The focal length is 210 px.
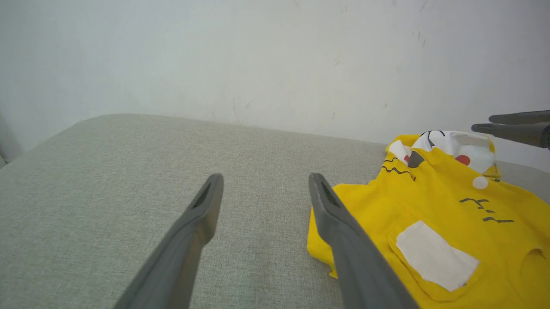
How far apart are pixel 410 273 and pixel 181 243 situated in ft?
0.67

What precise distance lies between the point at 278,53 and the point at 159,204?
42.2 cm

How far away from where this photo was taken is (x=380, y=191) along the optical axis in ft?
0.89

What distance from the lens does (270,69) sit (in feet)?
1.73

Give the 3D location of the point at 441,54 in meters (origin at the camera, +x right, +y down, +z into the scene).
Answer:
(0.400, -0.225, 0.491)

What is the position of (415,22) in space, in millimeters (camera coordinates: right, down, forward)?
(314, -281, 457)

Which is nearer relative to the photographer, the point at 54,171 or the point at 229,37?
the point at 54,171

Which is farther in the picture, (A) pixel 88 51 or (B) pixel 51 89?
(B) pixel 51 89

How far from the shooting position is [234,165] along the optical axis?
0.30m

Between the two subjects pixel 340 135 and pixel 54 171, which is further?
pixel 340 135

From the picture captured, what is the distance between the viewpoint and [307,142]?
0.39 meters

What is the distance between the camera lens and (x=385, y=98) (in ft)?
1.83

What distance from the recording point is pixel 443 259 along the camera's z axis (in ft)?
0.63

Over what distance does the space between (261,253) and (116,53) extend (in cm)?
59.9

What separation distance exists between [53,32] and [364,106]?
80.4 centimetres

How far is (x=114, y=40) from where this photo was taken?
1.627 ft

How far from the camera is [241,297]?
0.528 feet

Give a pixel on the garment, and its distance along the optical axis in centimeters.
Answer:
(430, 206), 25.2 centimeters
